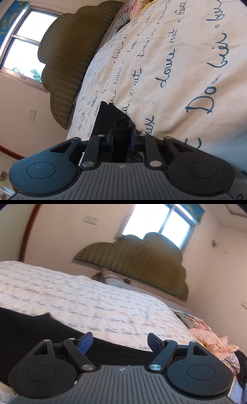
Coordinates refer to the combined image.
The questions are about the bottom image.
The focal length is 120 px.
From the camera, how far is the spot at (140, 354)? In feet, please. Answer in a sentence.
The distance from the camera to the spot at (140, 354) comes out to 1.0ft.
How far does the black pants at (27, 330) lie from the point of view of this shot? In feet, please. Tell me briefly.
The black pants at (27, 330) sit 0.7ft from the camera.
How long would a straight line from the green padded headboard at (138, 265) to the black pants at (27, 330) be? In feet, please. Reply in plain English.
Straight-line distance, the green padded headboard at (138, 265) to the black pants at (27, 330): 4.8ft.
